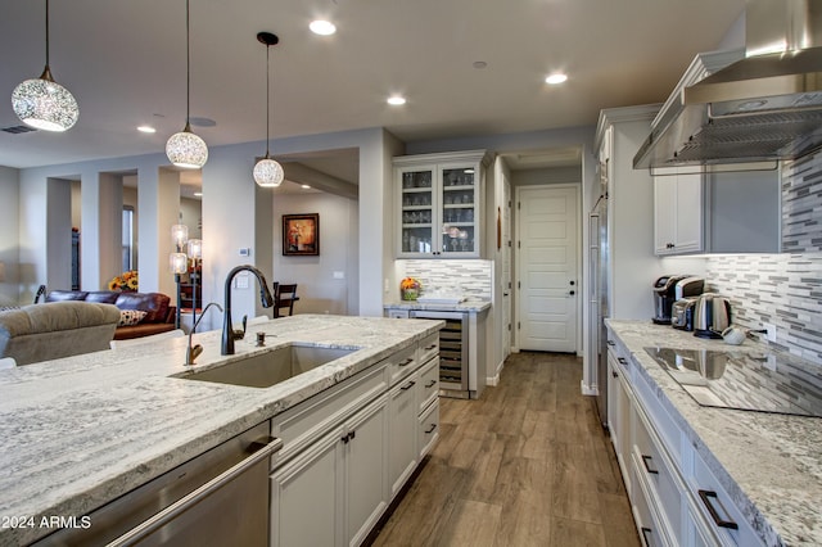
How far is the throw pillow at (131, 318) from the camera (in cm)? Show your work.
Edge pixels: (119, 315), (147, 315)
True span: about 32.8 cm
Span in the image = 147 - 119 = 28 px
Focal length: about 420 px
Distance from the camera = focal length * true span / span in the image = 420 * 32.8 / 28 = 492.0 cm
